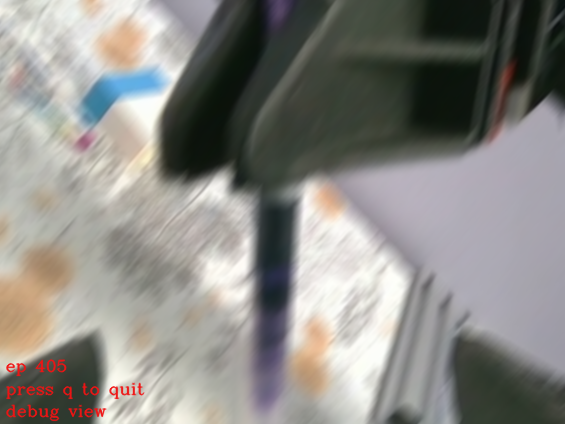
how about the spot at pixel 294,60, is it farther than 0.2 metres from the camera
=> nope
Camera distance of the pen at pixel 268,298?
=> ~0.139 metres
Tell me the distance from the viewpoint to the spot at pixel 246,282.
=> ~0.473 metres
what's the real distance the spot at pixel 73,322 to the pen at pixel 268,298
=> ~0.243 metres
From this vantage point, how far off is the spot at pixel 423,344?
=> ~0.592 metres
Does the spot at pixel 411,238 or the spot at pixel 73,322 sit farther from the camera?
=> the spot at pixel 411,238
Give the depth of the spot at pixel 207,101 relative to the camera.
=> ~0.115 metres
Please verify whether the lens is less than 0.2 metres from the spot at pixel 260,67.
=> yep
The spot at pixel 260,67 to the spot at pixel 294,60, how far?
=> ~0.006 metres
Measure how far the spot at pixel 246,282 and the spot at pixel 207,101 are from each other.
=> ~0.366 metres
